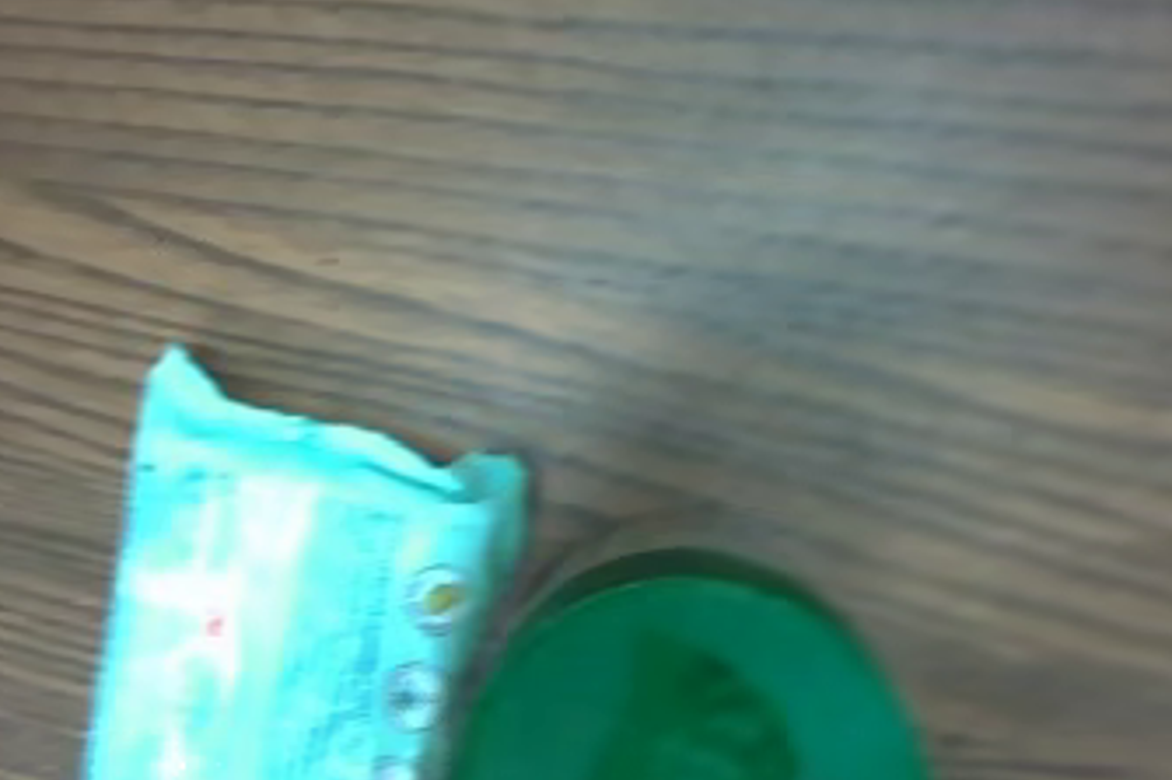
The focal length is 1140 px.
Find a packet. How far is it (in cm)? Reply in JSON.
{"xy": [320, 550], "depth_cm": 21.4}
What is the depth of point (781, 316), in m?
0.230
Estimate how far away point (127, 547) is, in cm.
22.2
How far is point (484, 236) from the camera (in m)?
0.234
